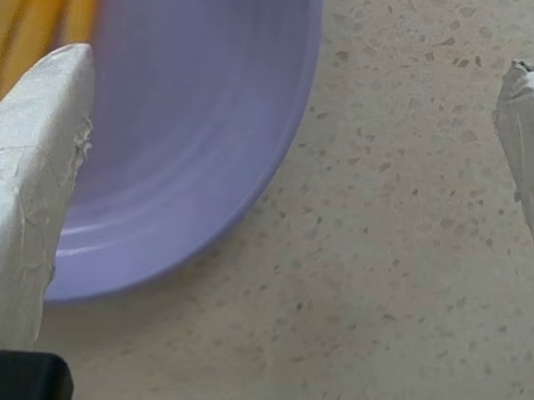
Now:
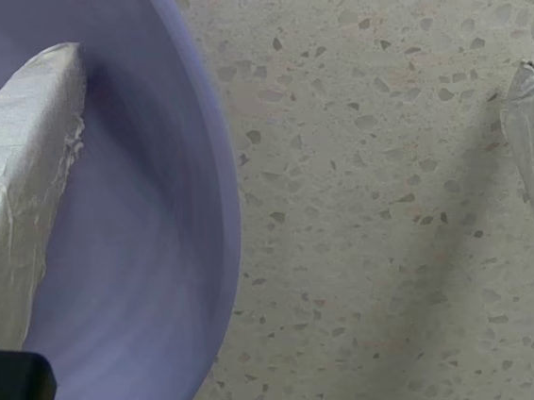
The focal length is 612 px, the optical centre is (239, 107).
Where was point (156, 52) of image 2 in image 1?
out of view
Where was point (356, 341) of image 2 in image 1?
[405, 184]
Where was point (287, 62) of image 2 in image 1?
out of view
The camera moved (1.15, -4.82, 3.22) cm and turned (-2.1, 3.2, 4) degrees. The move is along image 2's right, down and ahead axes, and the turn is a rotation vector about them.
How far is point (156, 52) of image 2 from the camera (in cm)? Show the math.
In image 1: out of view, so can't triangulate
Depth by eye ≈ 12.6 cm
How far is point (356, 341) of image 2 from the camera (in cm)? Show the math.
In image 1: (405, 184)
Lens distortion: small
With the camera's turn undone = (405, 184) rotated by (2.1, -3.2, -4) degrees = (372, 150)
Disparity in y = 150 - 341 = -191 px
Pixels from centre = 150 - 107 = 43 px
Depth = (focal length × move down - pixels from centre × move ahead) / disparity = (612 × (-4.82) - 43 × 3.22) / (-191) = (-2949.84 - 138.46) / (-191) = -3088.3 / (-191) = 16.2 cm
